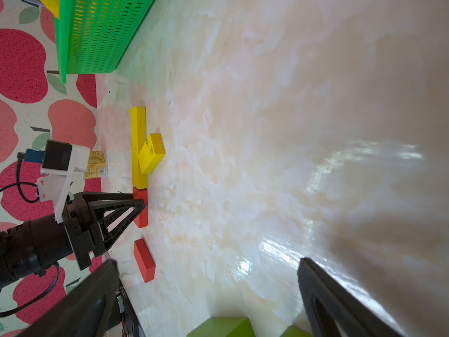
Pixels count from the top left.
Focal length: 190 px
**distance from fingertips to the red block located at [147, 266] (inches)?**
approximately 9.8in

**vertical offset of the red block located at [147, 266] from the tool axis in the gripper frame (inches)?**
down by 7.2in

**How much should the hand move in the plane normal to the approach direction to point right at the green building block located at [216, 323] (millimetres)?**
right by 10mm / down by 105mm

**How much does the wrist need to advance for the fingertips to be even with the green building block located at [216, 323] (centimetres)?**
approximately 2.8cm

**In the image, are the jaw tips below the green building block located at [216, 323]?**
no

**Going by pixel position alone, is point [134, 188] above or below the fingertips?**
above

